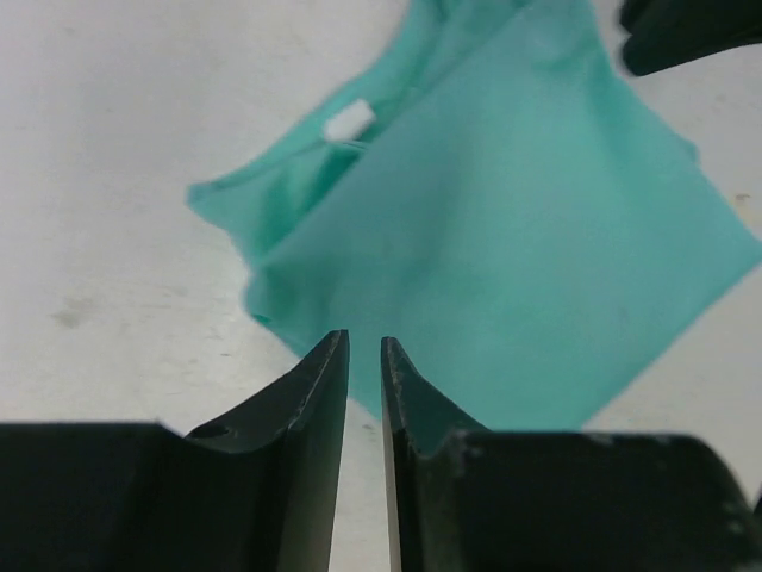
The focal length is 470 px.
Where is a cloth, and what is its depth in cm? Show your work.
Pixel: (519, 225)
Opposite edges: (353, 81), (617, 392)
Size in the image = sqrt((617 - 353)**2 + (392 - 81)**2) = 408 px
True size ~ 22.7 cm
Distance from the camera = focal length * true size / size in the image = 470 * 22.7 / 408 = 26.1 cm
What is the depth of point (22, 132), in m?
0.229
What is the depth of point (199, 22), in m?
0.231
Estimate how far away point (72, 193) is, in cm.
23.6
